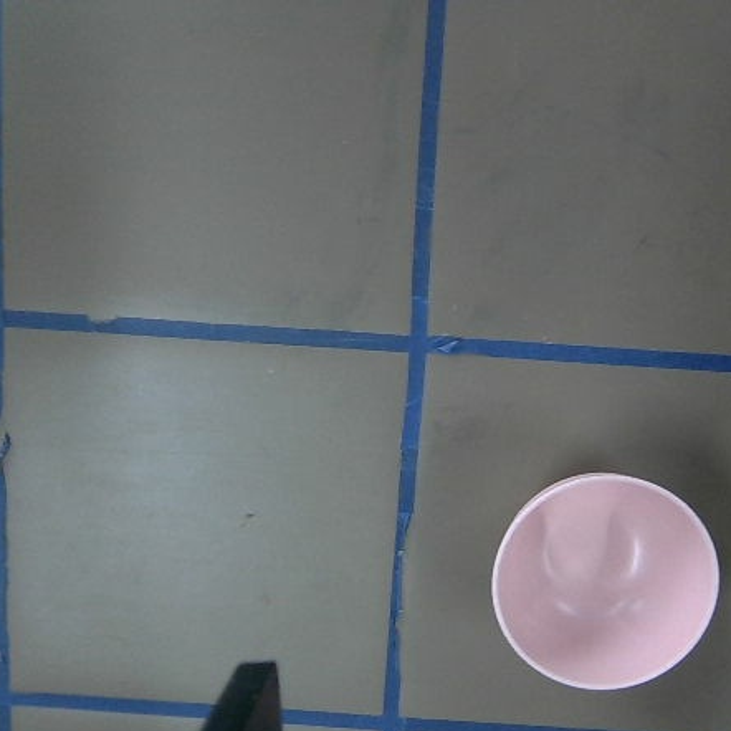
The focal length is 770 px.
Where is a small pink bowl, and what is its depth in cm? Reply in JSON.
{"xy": [604, 571], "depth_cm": 46.1}
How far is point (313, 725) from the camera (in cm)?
48.1
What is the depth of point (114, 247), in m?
0.434
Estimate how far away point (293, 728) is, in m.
0.481
